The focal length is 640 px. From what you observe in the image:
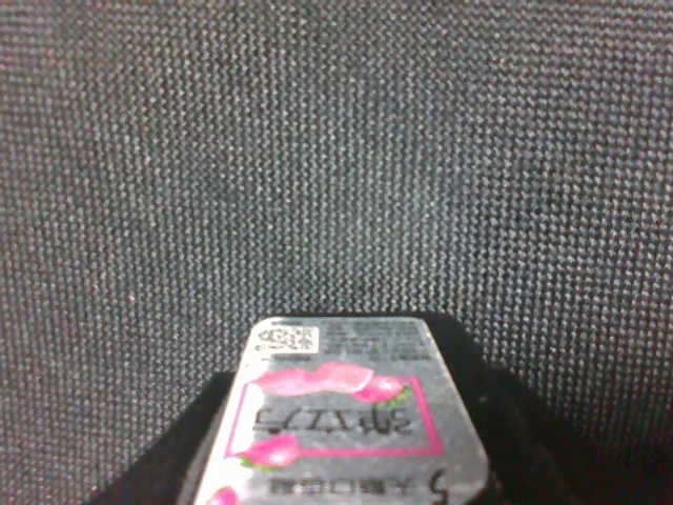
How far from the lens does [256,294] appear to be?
0.430 ft

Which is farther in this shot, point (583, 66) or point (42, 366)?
point (42, 366)

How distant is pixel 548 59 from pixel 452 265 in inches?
1.64

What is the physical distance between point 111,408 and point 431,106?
0.300ft

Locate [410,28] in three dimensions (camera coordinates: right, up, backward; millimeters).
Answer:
(13, 41, -118)

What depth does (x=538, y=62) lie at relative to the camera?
0.385ft

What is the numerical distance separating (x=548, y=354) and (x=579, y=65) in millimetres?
55

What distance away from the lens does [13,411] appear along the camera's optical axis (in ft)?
0.463

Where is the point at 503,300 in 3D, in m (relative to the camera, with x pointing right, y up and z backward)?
(0.032, -0.009, -0.127)

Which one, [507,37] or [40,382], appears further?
[40,382]

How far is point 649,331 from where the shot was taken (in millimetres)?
126

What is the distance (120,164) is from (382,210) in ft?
0.172

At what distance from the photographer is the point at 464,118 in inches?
4.74

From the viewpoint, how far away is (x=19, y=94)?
0.127m

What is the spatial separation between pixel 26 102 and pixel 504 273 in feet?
0.326

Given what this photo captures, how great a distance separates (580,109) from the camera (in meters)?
0.119

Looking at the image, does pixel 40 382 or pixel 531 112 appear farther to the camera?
pixel 40 382

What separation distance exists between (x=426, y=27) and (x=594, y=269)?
5.6 centimetres

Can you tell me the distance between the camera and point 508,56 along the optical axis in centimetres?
11.8

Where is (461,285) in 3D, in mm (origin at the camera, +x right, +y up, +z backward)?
(24, -6, -127)

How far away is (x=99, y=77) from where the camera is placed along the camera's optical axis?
0.124 meters
